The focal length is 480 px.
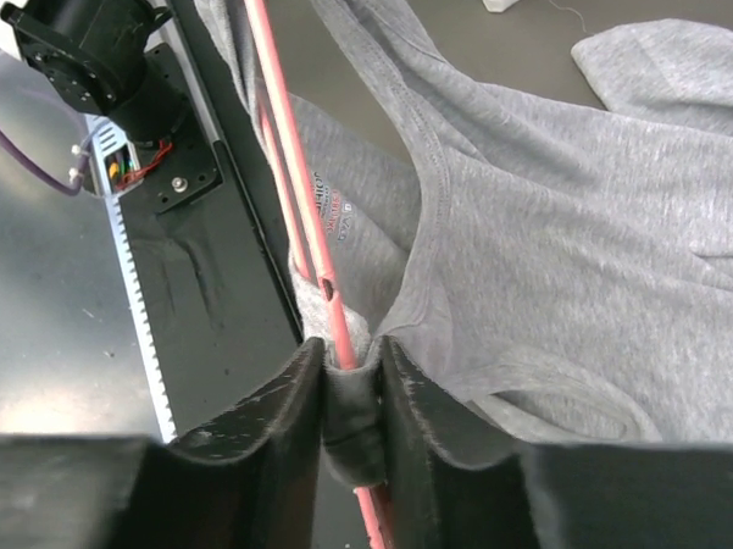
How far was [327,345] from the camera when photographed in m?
0.131

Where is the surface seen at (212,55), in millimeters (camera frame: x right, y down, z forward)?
(-159, -227, 494)

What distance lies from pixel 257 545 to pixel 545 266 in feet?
0.893

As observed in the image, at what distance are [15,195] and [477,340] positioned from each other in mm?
500

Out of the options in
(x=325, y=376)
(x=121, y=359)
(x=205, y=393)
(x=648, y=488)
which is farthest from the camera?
(x=121, y=359)

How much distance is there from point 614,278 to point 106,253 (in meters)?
0.416

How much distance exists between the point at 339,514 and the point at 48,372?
0.288 m

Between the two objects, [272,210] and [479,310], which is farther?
[272,210]

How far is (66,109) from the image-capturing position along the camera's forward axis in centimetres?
52.4

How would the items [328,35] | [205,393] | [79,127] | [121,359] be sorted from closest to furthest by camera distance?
[205,393] → [121,359] → [328,35] → [79,127]

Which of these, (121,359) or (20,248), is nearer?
(121,359)

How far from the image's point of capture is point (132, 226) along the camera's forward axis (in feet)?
1.434

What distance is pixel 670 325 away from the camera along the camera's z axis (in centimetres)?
27.0

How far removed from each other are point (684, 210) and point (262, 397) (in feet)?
0.971

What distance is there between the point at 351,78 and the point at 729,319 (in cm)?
33.7

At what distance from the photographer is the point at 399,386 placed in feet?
0.333

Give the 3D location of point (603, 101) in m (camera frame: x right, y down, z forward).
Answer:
(0.176, -0.128, 0.355)

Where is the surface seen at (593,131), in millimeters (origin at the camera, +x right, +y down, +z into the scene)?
(152, -96, 320)

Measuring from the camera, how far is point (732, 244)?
0.271 meters

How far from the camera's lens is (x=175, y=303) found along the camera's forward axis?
39.7 cm

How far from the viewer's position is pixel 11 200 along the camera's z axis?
1.634 ft

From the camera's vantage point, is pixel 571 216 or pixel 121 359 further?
pixel 121 359

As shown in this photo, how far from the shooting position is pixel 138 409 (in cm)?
37.4
